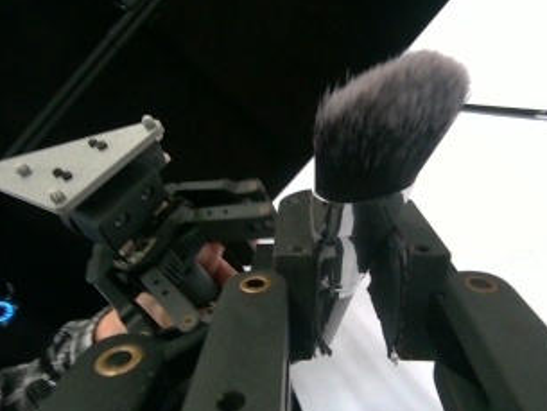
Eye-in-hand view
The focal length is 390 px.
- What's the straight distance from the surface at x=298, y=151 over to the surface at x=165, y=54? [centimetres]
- 43.9 centimetres
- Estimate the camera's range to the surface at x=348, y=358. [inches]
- Depth: 10.8 inches.
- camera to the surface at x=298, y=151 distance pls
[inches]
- I'd say 45.8 inches.
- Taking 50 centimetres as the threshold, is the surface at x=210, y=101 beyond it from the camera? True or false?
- True.
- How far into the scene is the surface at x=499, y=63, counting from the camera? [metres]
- Looks like 0.346 metres.
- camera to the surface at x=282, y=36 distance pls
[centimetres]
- Maybe 104.8 centimetres.
